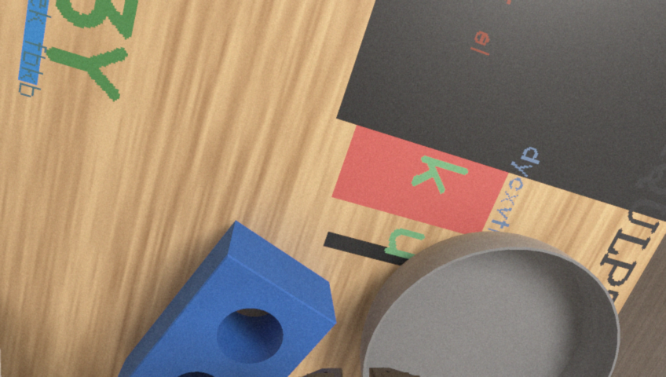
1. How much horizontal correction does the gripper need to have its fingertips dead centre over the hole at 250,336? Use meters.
Around 0.033 m.
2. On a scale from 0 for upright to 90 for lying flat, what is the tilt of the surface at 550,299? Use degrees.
Around 90°.
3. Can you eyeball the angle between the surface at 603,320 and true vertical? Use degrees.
Around 5°.
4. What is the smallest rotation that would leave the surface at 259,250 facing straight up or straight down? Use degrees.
Around 90°.
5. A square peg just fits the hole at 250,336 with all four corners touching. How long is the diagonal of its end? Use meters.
Around 0.023 m.
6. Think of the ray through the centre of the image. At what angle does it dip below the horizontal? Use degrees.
Around 70°.
